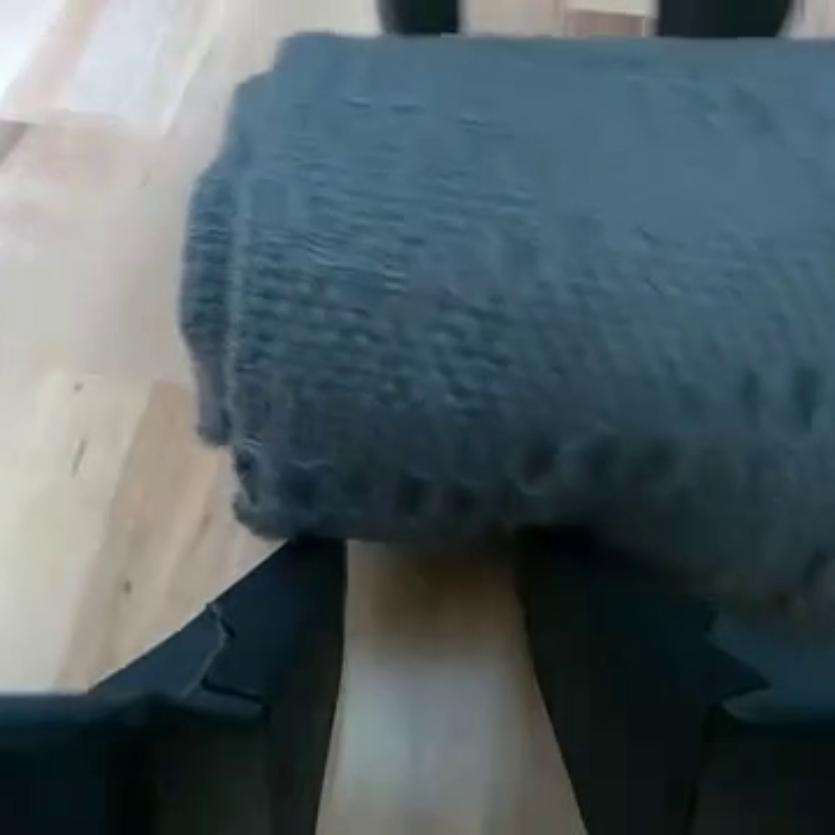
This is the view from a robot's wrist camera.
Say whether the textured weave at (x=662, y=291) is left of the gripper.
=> no
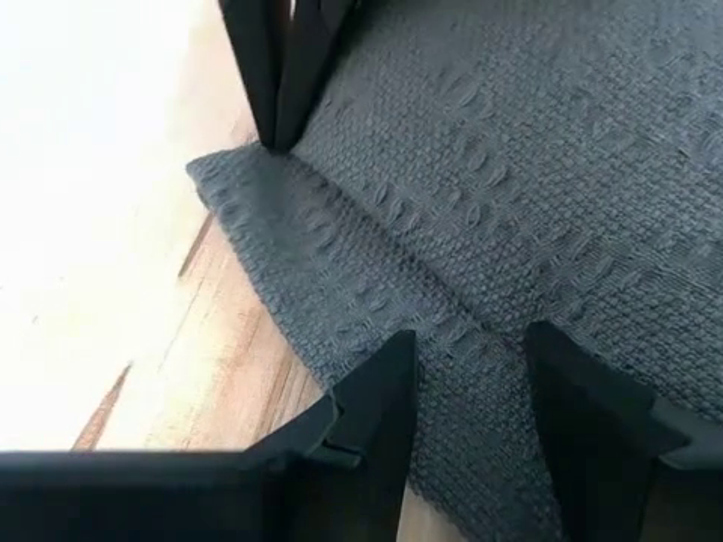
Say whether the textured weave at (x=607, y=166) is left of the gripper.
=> no
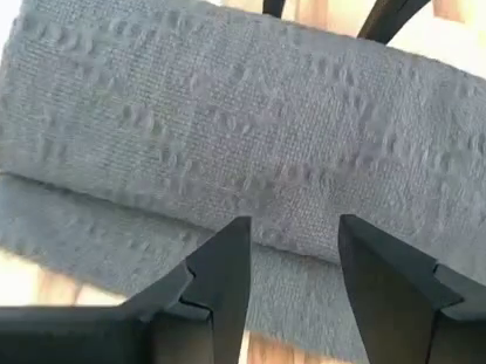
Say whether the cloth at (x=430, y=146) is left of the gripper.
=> no
